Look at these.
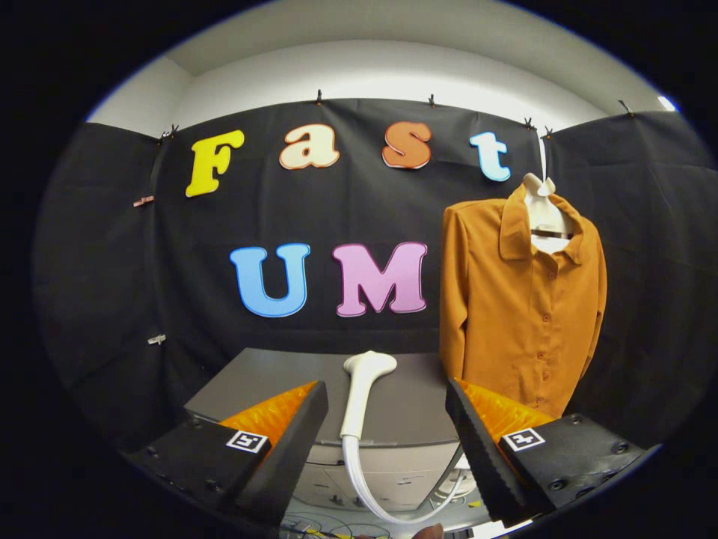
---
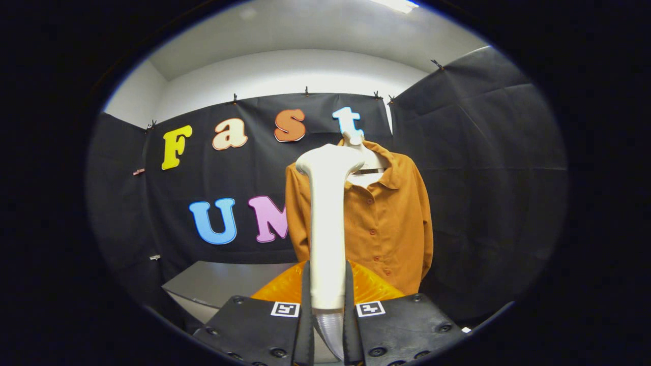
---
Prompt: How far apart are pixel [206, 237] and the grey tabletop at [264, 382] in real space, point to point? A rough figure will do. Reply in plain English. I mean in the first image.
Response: A straight line from pixel [206, 237] to the grey tabletop at [264, 382] would be 71 cm long.

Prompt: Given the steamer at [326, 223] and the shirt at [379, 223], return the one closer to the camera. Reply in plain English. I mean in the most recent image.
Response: Between the steamer at [326, 223] and the shirt at [379, 223], the one that comes first in depth is the steamer.

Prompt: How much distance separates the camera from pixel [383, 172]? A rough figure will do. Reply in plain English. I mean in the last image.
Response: The depth at pixel [383, 172] is 46 cm.

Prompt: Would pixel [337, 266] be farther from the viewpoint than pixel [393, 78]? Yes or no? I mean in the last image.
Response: no

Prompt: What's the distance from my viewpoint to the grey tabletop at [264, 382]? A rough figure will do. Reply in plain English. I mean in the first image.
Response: The grey tabletop at [264, 382] sits 46 cm from the camera.

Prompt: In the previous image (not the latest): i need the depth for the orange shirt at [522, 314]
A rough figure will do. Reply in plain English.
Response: Looking through the camera, the orange shirt at [522, 314] is about 38 cm away.

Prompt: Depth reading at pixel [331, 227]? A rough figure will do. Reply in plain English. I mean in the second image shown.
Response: Measured from the camera, pixel [331, 227] is 13 cm away.

